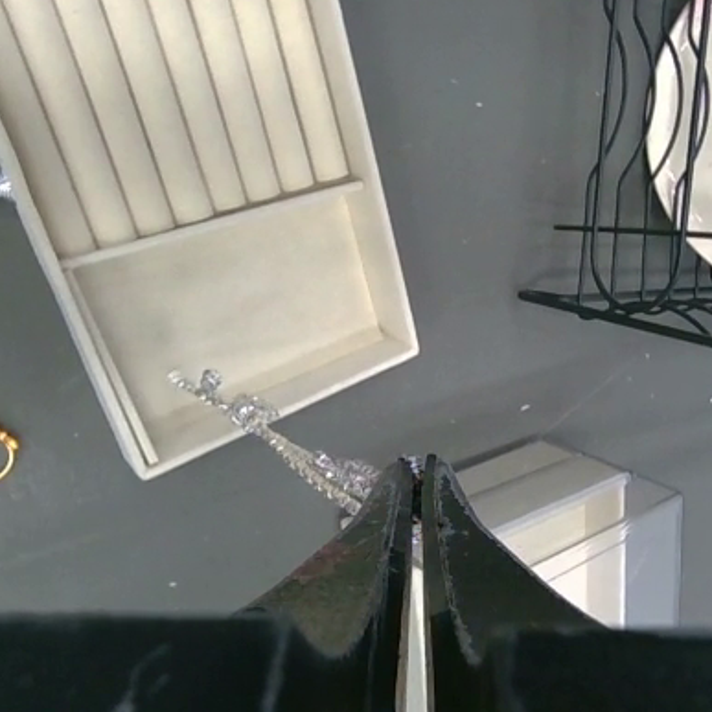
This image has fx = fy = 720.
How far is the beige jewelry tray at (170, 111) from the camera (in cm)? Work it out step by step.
Real size ≈ 13.5 cm
Edge pixels: (17, 206), (350, 64)
Apparent size = √((350 − 17)² + (206 − 64)²) = 362 px
Distance from the camera = focal length × real size / apparent size = 720 × 13.5 / 362 = 26.9 cm
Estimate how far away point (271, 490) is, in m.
0.339
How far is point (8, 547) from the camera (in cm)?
27.8
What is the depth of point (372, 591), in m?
0.082
